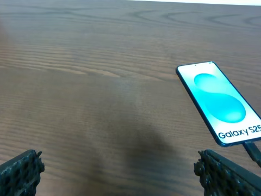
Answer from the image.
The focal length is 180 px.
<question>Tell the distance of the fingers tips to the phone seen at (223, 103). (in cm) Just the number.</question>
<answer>23.3</answer>
